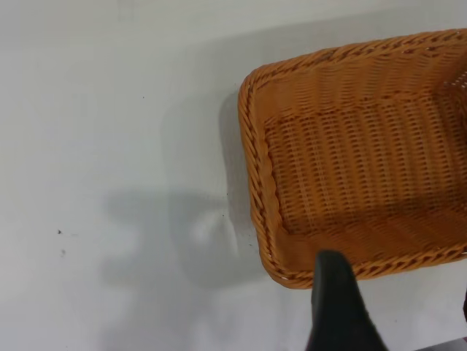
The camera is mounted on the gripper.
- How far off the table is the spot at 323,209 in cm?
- 1.5 centimeters
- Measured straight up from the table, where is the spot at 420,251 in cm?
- 8.2 centimeters
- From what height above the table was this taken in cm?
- 47.5 centimeters
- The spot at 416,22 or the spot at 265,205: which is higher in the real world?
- the spot at 265,205
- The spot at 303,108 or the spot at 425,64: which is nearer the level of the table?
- the spot at 303,108
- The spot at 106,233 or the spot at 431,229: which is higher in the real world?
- the spot at 431,229
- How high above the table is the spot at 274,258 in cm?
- 9.5 centimeters
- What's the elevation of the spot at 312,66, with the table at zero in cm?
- 8.7 centimeters
